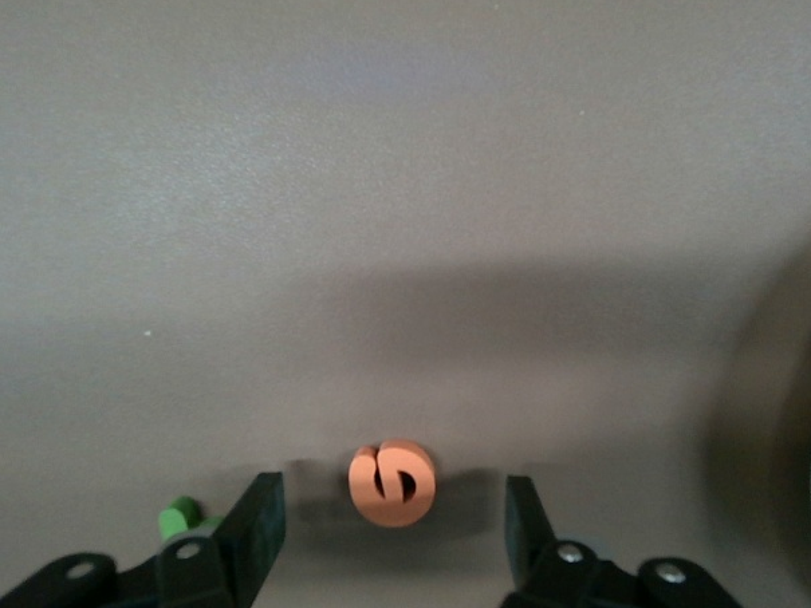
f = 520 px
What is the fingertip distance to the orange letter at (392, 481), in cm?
1.2 centimetres.
